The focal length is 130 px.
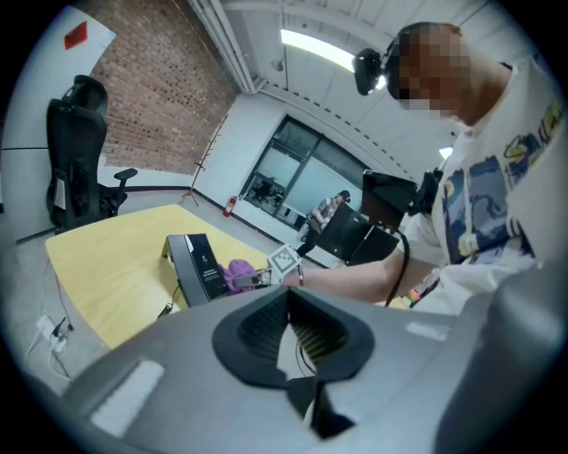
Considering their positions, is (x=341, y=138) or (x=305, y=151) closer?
(x=341, y=138)

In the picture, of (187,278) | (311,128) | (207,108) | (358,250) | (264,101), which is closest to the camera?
(187,278)

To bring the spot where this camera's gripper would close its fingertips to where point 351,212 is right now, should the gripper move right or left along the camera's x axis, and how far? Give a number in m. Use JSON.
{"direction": "right", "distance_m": 0.558}

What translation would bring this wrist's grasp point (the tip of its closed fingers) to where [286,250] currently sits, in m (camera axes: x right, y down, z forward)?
(-0.002, 0.018, 0.234)

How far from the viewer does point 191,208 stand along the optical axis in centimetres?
195.3

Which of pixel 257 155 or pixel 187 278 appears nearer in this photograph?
pixel 187 278

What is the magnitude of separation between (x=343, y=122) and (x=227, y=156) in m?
2.339

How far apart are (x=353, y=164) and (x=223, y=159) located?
9.121 ft

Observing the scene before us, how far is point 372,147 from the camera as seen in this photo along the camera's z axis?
2149 millimetres

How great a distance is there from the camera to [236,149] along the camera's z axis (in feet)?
7.840

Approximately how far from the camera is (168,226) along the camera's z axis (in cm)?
41.6

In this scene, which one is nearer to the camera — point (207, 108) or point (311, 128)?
point (207, 108)

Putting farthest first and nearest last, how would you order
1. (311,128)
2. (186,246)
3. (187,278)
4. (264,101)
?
(311,128), (264,101), (186,246), (187,278)

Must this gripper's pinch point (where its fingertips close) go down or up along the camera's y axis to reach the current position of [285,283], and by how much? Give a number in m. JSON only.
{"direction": "down", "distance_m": 0.101}

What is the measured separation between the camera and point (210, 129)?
212.0cm

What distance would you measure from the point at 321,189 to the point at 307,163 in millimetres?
627

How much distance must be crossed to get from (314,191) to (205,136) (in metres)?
2.480

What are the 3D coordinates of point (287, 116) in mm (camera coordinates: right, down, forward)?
(86, -2316, 2465)

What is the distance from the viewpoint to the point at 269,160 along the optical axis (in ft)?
8.839

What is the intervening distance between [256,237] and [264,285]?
2199 millimetres

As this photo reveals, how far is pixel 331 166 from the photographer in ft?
8.797

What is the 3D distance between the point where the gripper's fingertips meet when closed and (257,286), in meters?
0.254

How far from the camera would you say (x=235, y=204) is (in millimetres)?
2648

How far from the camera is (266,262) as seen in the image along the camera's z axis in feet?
1.953

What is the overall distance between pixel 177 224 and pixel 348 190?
10.012 ft

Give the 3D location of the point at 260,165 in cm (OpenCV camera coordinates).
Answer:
(-50.2, -123.6, 271.5)

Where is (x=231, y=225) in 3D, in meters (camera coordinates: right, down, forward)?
(-0.940, 0.046, 2.299)
